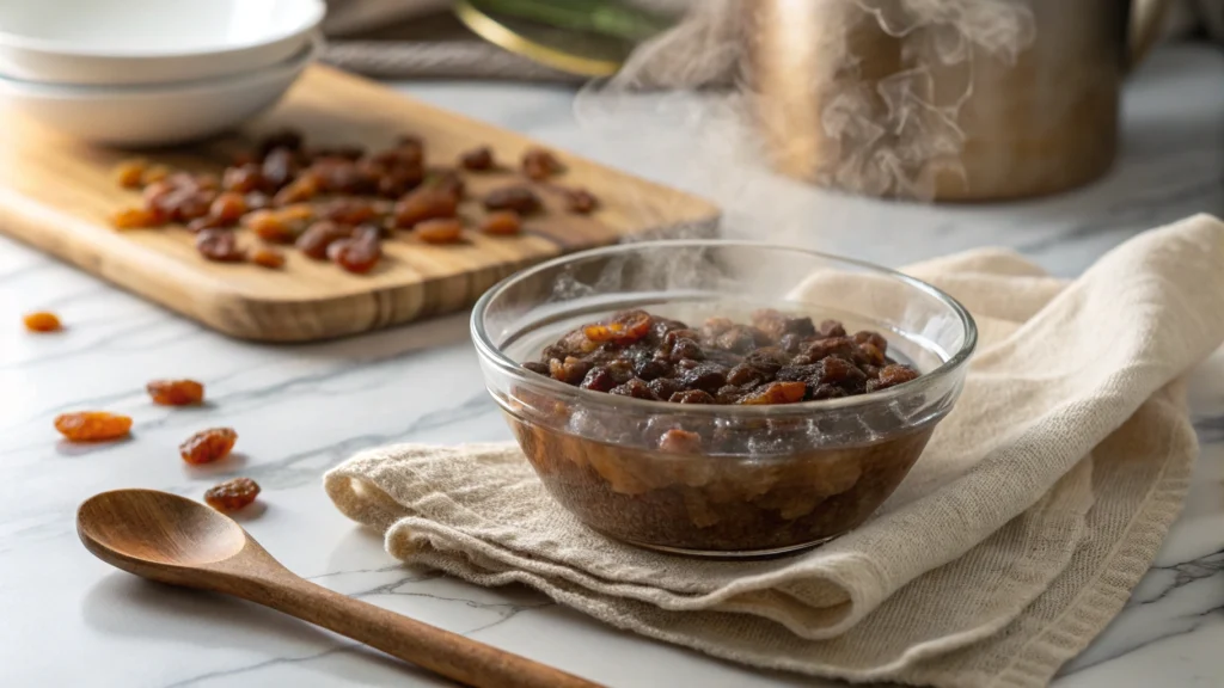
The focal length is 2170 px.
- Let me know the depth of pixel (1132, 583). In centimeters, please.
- It's roughly 53.8 cm from the lens.
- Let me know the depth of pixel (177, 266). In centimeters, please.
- It's roughly 73.0 cm from the lens.
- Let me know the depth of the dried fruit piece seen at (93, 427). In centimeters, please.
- It's roughly 62.8 cm from the lens.
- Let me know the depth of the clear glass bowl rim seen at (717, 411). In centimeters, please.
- It's roughly 50.8 cm from the lens.
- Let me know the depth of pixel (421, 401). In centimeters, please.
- It's roughly 66.4 cm from the lens.
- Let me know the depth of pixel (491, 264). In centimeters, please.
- It's roughly 74.8 cm from the lens.
